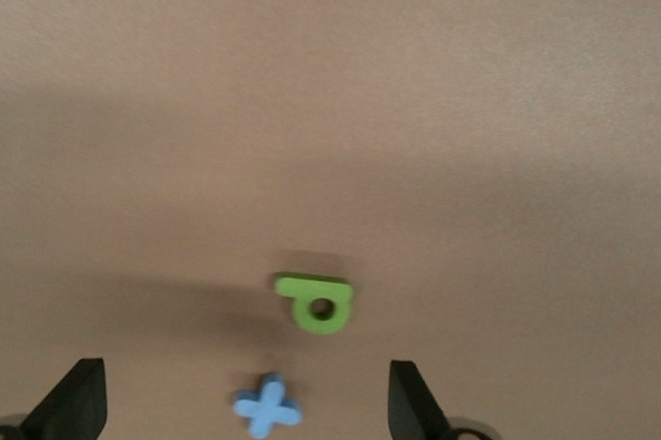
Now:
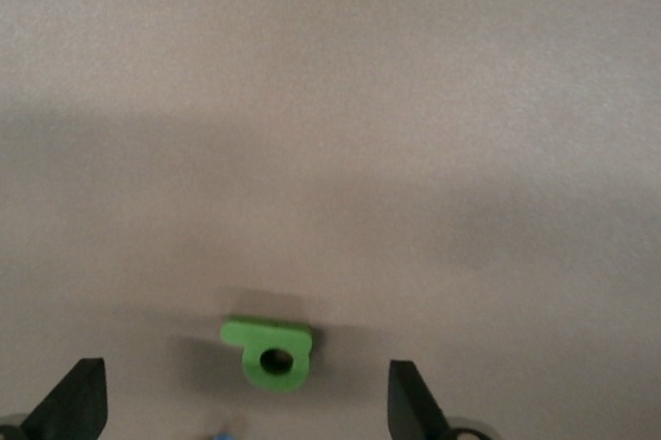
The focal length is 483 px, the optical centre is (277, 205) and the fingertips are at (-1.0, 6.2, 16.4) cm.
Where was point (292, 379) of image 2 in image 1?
[336, 322]
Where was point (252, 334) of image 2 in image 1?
[302, 287]
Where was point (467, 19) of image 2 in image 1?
[480, 24]
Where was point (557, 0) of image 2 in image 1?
[552, 9]
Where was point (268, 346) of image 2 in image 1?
[316, 296]
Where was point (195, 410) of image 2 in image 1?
[248, 352]
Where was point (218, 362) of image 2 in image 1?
[268, 311]
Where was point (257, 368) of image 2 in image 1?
[306, 314]
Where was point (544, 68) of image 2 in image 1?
[540, 66]
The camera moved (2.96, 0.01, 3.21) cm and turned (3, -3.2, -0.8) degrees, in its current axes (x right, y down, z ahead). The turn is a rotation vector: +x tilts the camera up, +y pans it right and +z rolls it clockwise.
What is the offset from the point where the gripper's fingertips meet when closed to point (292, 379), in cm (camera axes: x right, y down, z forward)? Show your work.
Match in image 1: (336, 322)
Lens distortion: small
Without the rotation = (336, 322) rotated by (-3, 3.2, 0.8) degrees = (363, 351)
Parallax in x = 363 - 292 = 71 px
Pixels from centre = 363 - 277 = 86 px
Depth = (focal length * move right - pixels from centre * move ahead) / parallax = (483 * 2.96 - 86 * 3.21) / 71 = (1429.68 - 276.06) / 71 = 1153.62 / 71 = 16.2 cm
Right of the camera = (x - centre x) * depth / focal length = (292 - 277) * 16.2 / 483 = 0.5 cm
Down from the camera = (y - centre y) * depth / focal length = (379 - 205) * 16.2 / 483 = 5.8 cm
From the fingertips = (right, down, depth) - fingertips = (0.5, 5.8, 16.2) - (-1.0, 6.2, 16.4) = (1.5, -0.4, -0.2) cm
Between the fingers? yes
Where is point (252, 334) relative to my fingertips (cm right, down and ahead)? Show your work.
Match in image 1: (302, 287)
Lens distortion: small
Without the rotation = (302, 287) rotated by (-3, 3.2, 0.8) degrees = (328, 314)
Parallax in x = 328 - 252 = 76 px
Pixels from centre = 328 - 277 = 51 px
Depth = (focal length * move right - pixels from centre * move ahead) / parallax = (483 * 2.96 - 51 * 3.21) / 76 = (1429.68 - 163.71) / 76 = 1265.97 / 76 = 16.7 cm
Right of the camera = (x - centre x) * depth / focal length = (252 - 277) * 16.7 / 483 = -0.9 cm
Down from the camera = (y - centre y) * depth / focal length = (334 - 205) * 16.7 / 483 = 4.5 cm
From the fingertips = (right, down, depth) - fingertips = (-0.9, 4.5, 16.7) - (-1.0, 6.2, 16.4) = (0.1, -1.7, 0.3) cm
Between the fingers? maybe
